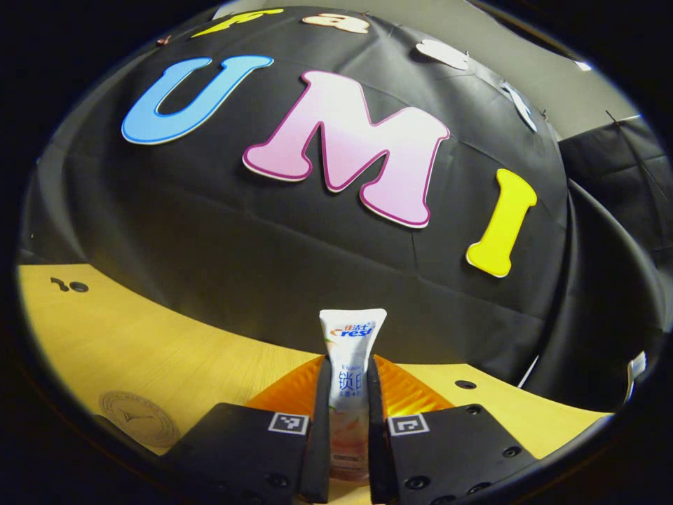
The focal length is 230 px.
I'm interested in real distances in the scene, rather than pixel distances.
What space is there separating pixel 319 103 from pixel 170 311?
550 mm

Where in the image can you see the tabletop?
[135,351]

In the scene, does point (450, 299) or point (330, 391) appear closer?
point (330, 391)

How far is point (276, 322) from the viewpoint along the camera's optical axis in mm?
392

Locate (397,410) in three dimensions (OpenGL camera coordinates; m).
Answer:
(0.024, -0.075, -0.069)

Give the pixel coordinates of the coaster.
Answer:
[132, 419]

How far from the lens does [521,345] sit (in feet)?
1.689

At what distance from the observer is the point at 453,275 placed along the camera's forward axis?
421 mm

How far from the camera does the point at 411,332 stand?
16.75 inches

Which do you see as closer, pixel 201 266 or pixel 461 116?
pixel 201 266

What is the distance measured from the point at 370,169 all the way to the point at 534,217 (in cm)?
51.9

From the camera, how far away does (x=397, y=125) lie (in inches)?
14.42

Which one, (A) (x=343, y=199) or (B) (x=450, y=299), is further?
(B) (x=450, y=299)

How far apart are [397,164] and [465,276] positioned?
0.302 meters

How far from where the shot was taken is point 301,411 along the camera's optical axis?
7.1 centimetres

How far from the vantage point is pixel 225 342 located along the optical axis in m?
0.359

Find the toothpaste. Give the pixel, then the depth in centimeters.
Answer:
[351, 351], 12.9 centimeters

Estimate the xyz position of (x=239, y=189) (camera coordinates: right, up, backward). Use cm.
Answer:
(-16.1, 11.9, -33.3)

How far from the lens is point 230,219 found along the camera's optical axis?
0.342 m

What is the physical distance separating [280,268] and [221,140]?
0.917ft
